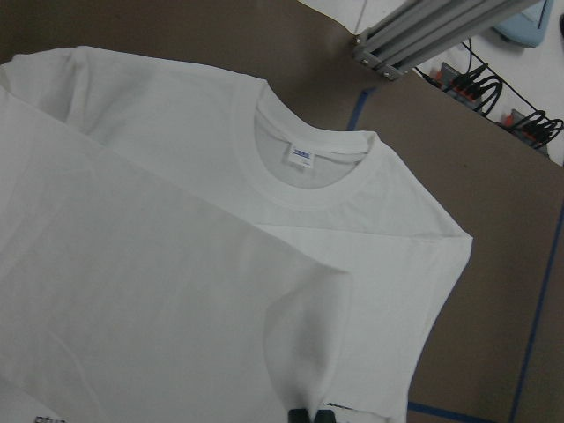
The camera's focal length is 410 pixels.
Please tell me the depth of the neck label near [302, 155] as seen from the camera. Answer in a sentence. -> It's roughly 46 centimeters from the lens.
Tell me how far into the scene the spot at pixel [201, 181] sits, measured from the camera. Answer in a sentence. -> The depth is 41 centimeters.
How far is it from the neck label near [302, 155] over to the spot at pixel [420, 144]? Tell me briefly. -> approx 17 centimeters
Note to self: check how much farther the spot at pixel [420, 346] is from the camera than the spot at pixel [98, 77]. Tell me briefly. -> Roughly 13 centimeters farther from the camera.
